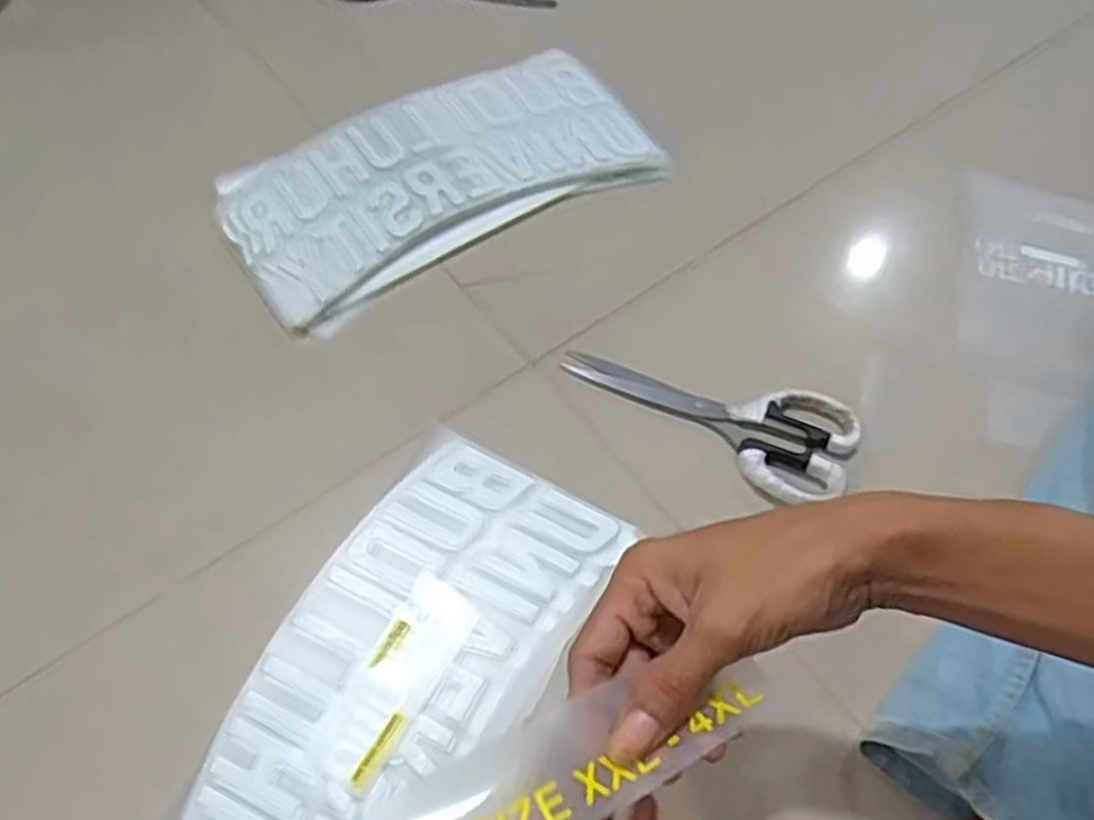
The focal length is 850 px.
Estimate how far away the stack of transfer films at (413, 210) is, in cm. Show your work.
Edges: (244, 270), (616, 98)
True size ≈ 30.0 cm
Size in pixels = sqrt((616 - 244)^2 + (270 - 98)^2) = 410 px
Distance = focal length * true size / size in pixels = 850 * 30.0 / 410 = 62.2 cm
